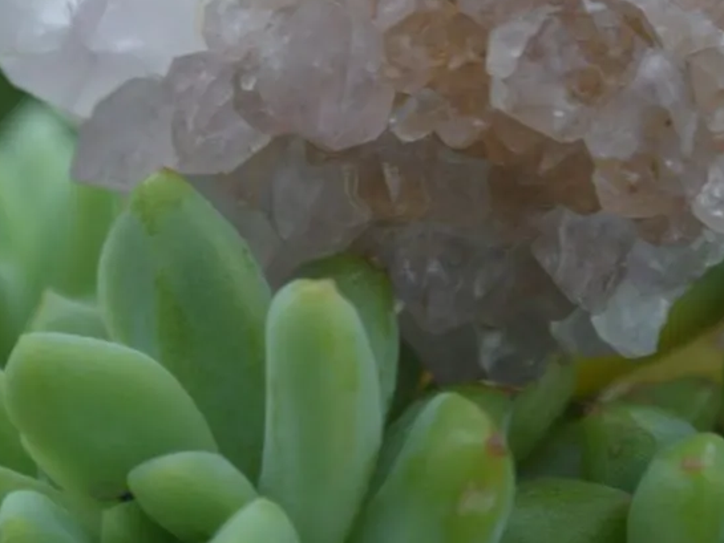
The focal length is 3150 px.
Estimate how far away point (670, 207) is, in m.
0.181
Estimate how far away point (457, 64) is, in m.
0.181
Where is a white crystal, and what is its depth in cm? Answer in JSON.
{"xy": [376, 0], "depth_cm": 18.1}
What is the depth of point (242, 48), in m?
0.183
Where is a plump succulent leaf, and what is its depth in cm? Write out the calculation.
Location: (193, 308)
Endpoints: (142, 185), (258, 464)
Apparent span = sqrt((258 - 142)**2 + (464 - 185)**2) = 302 px
Real span ~ 1.7 cm
Depth = focal length * real span / apparent span = 3150 * 1.7 / 302 = 17.7 cm
